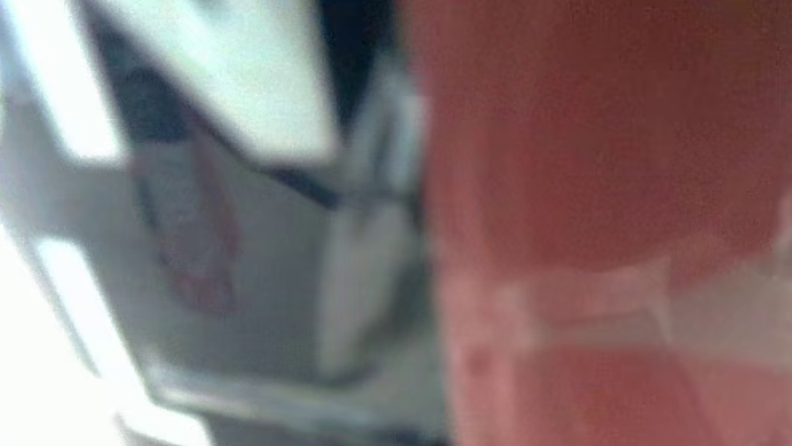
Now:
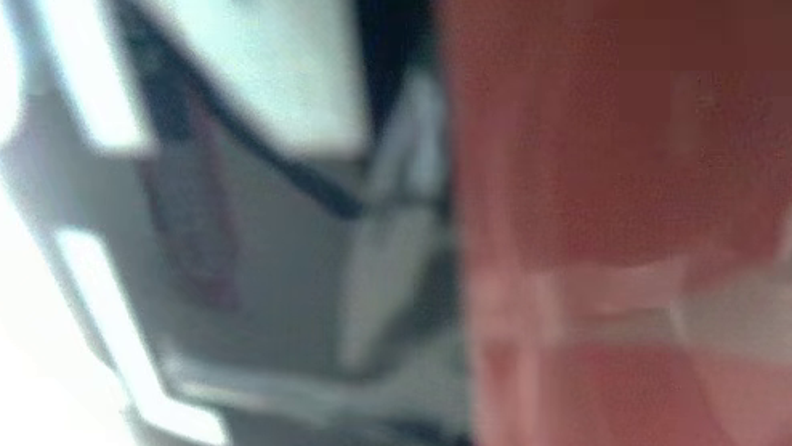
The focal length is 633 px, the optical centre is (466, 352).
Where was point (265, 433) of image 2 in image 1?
moved
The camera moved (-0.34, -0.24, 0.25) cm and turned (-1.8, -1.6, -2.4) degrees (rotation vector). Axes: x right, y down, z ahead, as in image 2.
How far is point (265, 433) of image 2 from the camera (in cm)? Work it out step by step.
Match in image 1: it moved, so can't triangulate
Depth by eye ≈ 4.8 cm
